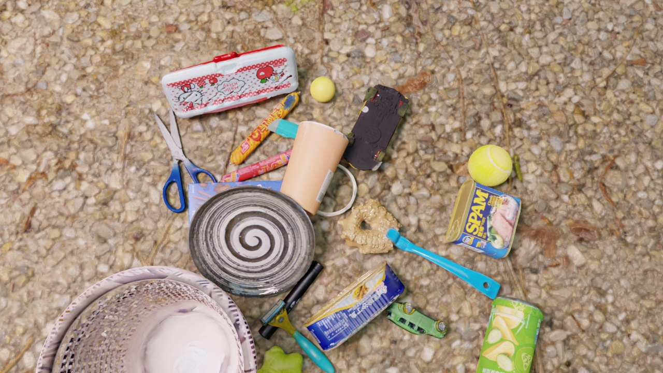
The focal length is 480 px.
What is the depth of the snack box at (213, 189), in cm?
71.0
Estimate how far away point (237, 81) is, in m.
0.680
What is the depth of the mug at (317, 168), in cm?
69.3
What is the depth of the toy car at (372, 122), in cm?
75.2
